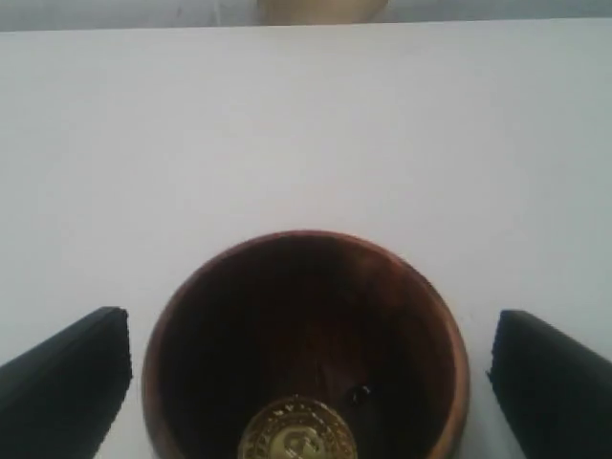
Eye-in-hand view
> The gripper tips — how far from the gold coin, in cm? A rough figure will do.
about 5cm
